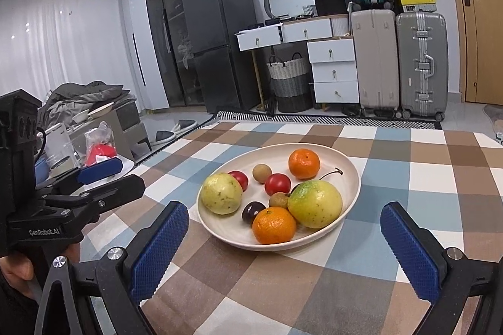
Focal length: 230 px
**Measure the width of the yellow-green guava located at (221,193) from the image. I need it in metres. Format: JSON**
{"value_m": 0.057}

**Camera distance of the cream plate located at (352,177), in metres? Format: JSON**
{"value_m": 0.316}

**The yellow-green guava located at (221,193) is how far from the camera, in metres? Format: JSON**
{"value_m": 0.286}

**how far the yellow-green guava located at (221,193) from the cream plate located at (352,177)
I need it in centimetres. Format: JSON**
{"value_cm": 17.8}

